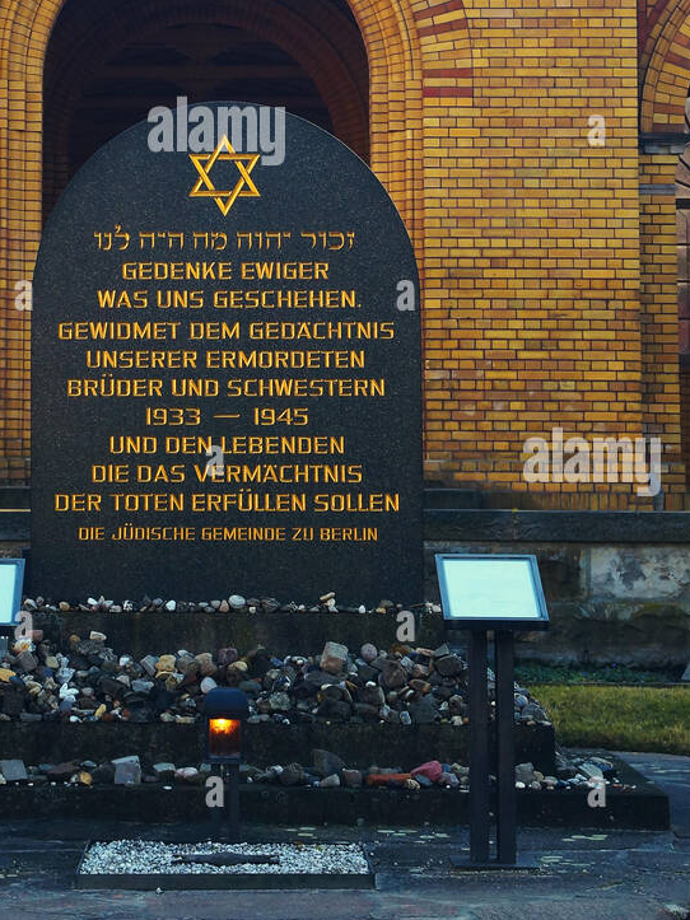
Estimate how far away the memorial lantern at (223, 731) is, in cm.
653.9
